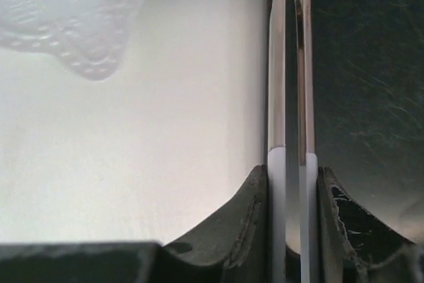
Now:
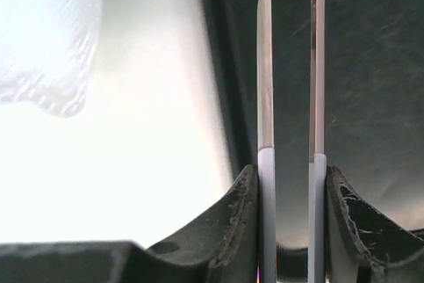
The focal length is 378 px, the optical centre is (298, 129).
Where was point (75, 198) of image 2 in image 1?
[79, 168]
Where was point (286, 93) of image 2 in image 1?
[329, 93]
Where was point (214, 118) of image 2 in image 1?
[249, 106]
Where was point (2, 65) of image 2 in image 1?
[23, 7]
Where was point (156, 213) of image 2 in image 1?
[167, 197]
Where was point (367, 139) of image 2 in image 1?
[399, 154]
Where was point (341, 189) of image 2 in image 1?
on the gripper
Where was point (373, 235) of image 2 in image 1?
on the gripper
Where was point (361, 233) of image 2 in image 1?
on the gripper
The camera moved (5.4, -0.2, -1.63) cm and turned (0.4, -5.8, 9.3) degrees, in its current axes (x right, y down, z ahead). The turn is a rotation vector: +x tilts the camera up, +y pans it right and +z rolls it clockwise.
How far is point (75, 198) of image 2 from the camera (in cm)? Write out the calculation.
Match in image 1: (79, 168)
Lens distortion: small
Without the rotation = (79, 168) rotated by (-0.4, 5.8, -9.3) degrees = (136, 199)
Parallax in x = 136 - 75 = 61 px
Pixels from centre = 136 - 298 = -162 px
Depth = (focal length · move right - pixels from centre · move ahead) / parallax = (378 · 5.4 - (-162) · (-1.63)) / 61 = (2041.2 - 264.06) / 61 = 1777.14 / 61 = 29.1 cm
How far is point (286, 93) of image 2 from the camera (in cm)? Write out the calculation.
Match in image 1: (329, 93)
Lens distortion: small
Without the rotation = (329, 93) rotated by (-0.4, 5.8, -9.3) degrees = (362, 87)
Parallax in x = 362 - 286 = 76 px
Pixels from centre = 362 - 298 = 64 px
Depth = (focal length · move right - pixels from centre · move ahead) / parallax = (378 · 5.4 - 64 · (-1.63)) / 76 = (2041.2 - (-104.32)) / 76 = 2145.52 / 76 = 28.2 cm
